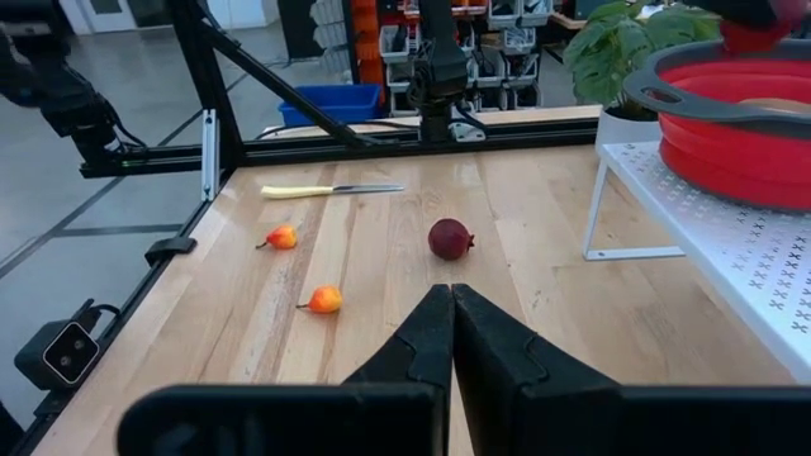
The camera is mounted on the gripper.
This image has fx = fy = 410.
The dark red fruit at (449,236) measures 4.8cm across.
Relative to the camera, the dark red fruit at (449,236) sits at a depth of 46.4cm.
